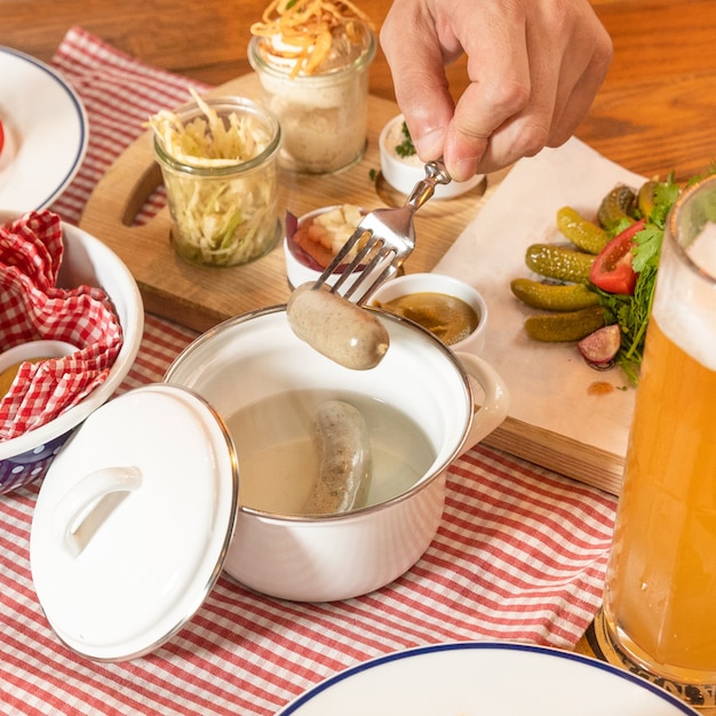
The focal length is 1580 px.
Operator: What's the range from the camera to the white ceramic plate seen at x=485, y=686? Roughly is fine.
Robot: Roughly 0.75m.
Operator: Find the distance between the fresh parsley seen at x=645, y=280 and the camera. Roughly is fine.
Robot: Roughly 0.93m.
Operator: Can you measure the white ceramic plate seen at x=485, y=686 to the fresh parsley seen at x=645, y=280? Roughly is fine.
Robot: Roughly 0.29m.
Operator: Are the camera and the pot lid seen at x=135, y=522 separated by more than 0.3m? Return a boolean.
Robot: True
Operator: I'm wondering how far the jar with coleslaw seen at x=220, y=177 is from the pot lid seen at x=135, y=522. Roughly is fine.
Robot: Roughly 0.31m.
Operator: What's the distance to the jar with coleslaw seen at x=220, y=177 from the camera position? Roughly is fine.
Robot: Roughly 1.01m.
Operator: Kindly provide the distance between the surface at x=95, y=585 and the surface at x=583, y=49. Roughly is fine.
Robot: Roughly 0.41m.
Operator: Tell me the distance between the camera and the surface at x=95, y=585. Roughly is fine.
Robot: Roughly 0.78m.
